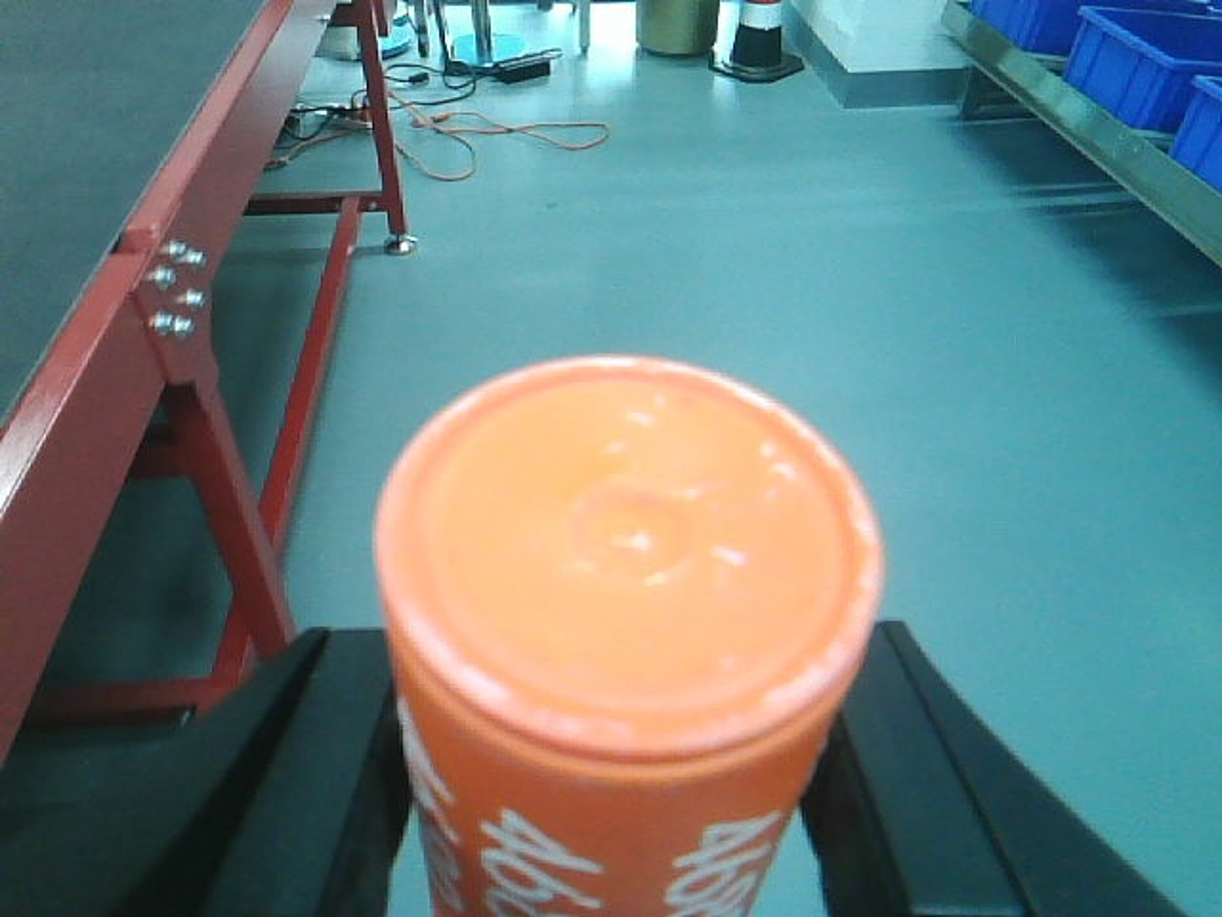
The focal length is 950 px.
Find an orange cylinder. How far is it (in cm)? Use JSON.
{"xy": [631, 558], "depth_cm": 9.0}
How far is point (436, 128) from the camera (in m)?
2.803
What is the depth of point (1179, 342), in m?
1.985
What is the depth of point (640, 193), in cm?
250.0
